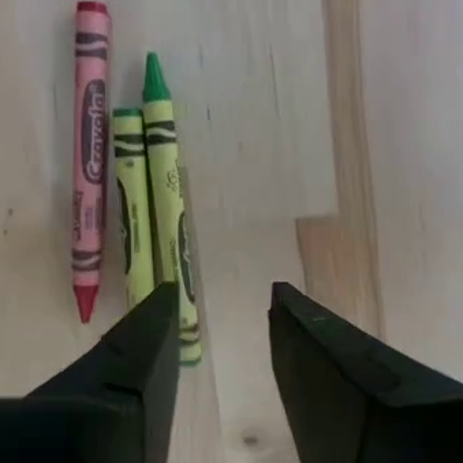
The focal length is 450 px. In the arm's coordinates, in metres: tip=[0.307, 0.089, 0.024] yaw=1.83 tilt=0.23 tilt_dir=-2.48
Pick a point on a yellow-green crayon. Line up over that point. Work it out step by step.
Yellow-green crayon: at (174, 242)
Going straight down, the gripper lands at: (233, 278)
Error right in the picture: about -0.018 m
Error up in the picture: about 0.012 m
Picture right, in the arm's axes = (cos(yaw), sin(yaw)) = (cos(1.83), sin(1.83)) = (-0.256, 0.967)
Picture up, in the arm's axes = (-sin(yaw), cos(yaw)) = (-0.967, -0.256)
Move = error right * picture right + error up * picture up = -0.018 * (-0.256, 0.967) + 0.012 * (-0.967, -0.256) = (-0.007, -0.020) m
Goal = tip + move = (0.307, 0.089) + (-0.007, -0.020) = (0.300, 0.069) m
Distance to move = sqrt((-0.007)^2 + (-0.020)^2) = 0.021 m
Lined up already (within 0.02 m)? 0.021 >= 0.02, so no
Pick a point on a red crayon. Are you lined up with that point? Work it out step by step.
Red crayon: at (92, 15)
Going straight down, the gripper lands at: (233, 278)
Error right in the picture: about -0.039 m
Error up in the picture: about 0.074 m
Picture right, in the arm's axes = (cos(yaw), sin(yaw)) = (cos(1.83), sin(1.83)) = (-0.256, 0.967)
Picture up, in the arm's axes = (-sin(yaw), cos(yaw)) = (-0.967, -0.256)
Move = error right * picture right + error up * picture up = -0.039 * (-0.256, 0.967) + 0.074 * (-0.967, -0.256) = (-0.062, -0.057) m
Goal = tip + move = (0.307, 0.089) + (-0.062, -0.057) = (0.245, 0.032) m
Distance to move = sqrt((-0.062)^2 + (-0.057)^2) = 0.084 m
Lined up (within 0.02 m)? 0.084 >= 0.02, so no
